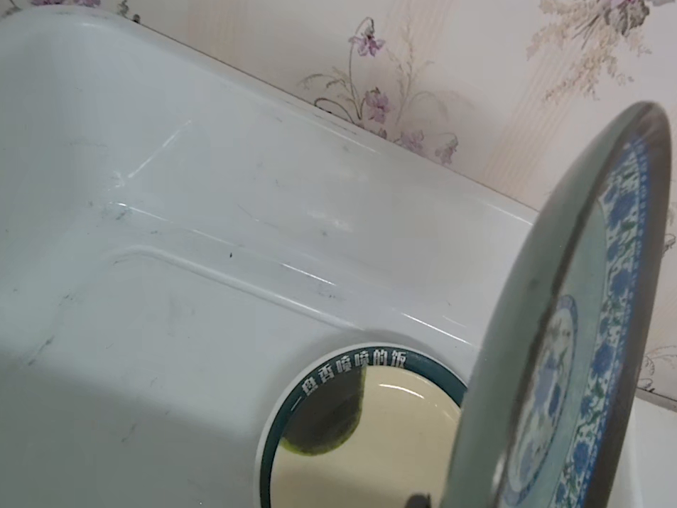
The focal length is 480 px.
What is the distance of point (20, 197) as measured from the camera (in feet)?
1.204

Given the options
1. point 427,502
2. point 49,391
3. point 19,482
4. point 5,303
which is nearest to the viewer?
point 427,502

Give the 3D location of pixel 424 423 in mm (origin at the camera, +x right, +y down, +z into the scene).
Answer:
(70, 125, 373)

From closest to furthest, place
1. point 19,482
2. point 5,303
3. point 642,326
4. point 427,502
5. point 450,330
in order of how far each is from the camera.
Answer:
point 427,502 < point 642,326 < point 19,482 < point 5,303 < point 450,330

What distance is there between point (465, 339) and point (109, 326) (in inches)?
10.79

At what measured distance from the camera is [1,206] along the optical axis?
0.353 m

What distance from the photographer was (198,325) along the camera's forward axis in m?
0.397

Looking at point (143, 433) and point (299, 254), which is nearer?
point (143, 433)

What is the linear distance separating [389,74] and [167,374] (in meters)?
0.253

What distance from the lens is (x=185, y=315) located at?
0.400 metres

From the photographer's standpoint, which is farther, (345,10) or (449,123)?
(449,123)

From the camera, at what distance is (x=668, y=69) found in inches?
11.24

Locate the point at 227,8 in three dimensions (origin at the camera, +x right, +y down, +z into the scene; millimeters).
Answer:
(-71, -159, 357)

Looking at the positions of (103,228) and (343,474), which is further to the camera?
(103,228)

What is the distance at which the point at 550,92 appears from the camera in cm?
32.1

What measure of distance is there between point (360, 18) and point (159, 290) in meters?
0.242

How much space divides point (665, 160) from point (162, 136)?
0.337 m

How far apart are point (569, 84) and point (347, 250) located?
0.211m

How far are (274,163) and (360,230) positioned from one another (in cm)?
7.9

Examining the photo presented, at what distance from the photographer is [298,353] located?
0.396 metres

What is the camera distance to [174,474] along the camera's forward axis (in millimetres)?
336

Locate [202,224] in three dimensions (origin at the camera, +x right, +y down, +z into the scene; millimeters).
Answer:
(-104, -23, 430)

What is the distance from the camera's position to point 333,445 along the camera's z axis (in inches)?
13.99
